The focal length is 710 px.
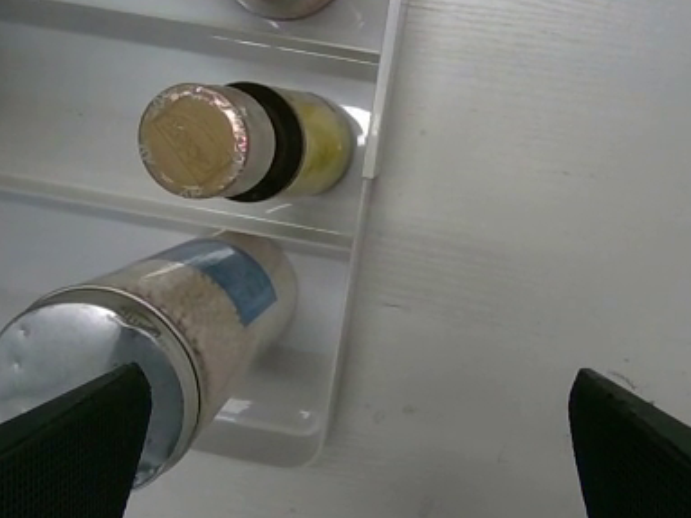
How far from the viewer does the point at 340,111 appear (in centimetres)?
31.1

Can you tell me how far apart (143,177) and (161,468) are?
0.576ft

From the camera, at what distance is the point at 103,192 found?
33.8cm

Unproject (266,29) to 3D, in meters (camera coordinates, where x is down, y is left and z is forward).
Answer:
(-0.099, 0.034, 0.316)

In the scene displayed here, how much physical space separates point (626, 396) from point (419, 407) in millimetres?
222

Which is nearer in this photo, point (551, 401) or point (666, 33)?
point (666, 33)

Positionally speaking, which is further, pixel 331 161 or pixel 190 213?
pixel 190 213

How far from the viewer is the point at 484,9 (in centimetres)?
30.9

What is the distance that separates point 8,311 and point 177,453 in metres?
0.202

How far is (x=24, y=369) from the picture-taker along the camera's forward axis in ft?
0.626

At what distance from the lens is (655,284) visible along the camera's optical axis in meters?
0.314

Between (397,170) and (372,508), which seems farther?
(372,508)

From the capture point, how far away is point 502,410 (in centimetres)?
33.2

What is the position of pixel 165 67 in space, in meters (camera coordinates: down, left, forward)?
(-0.085, 0.080, 0.325)

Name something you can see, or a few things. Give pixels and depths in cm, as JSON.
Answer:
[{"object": "table", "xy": [677, 134], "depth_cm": 30.4}]

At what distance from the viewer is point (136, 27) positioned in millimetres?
324

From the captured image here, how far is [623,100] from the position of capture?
0.306 meters

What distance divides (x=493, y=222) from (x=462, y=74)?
0.067m
